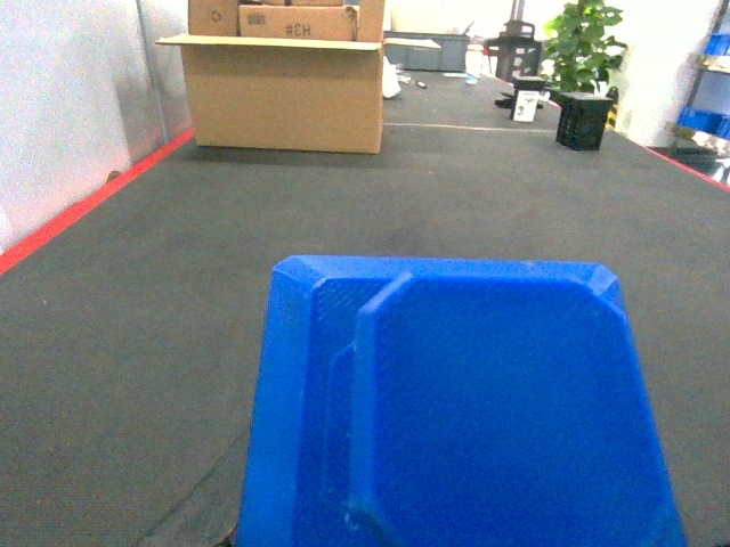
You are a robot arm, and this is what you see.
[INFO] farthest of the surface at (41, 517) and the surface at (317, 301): surface at (41, 517)
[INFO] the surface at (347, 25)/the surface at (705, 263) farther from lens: surface at (347, 25)
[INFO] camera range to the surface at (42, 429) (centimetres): 38.6
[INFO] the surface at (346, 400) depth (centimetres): 6.5
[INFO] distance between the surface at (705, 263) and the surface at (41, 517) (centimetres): 85.0
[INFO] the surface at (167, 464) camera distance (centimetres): 36.2
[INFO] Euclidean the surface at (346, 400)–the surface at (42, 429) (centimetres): 43.6
